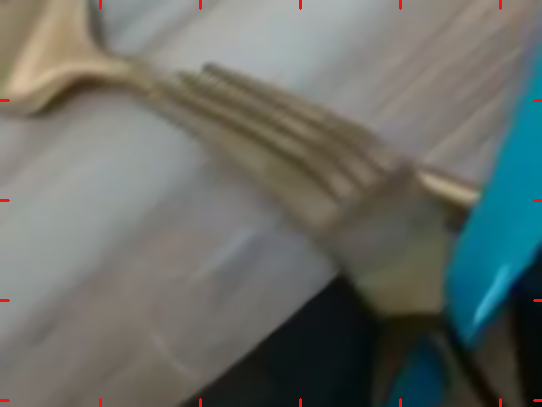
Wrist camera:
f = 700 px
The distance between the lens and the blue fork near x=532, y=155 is 3.9 in.
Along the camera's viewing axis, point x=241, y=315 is 4.4 in out.
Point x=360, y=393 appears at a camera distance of 3.3 in.
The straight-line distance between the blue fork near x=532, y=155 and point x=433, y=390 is 1.5 in.
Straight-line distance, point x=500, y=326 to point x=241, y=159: 1.9 in.
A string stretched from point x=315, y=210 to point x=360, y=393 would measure 1.2 in.
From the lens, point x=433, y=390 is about 4.0 in away.
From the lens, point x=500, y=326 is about 4.0 in away.
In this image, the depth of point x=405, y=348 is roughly 4.0 in.
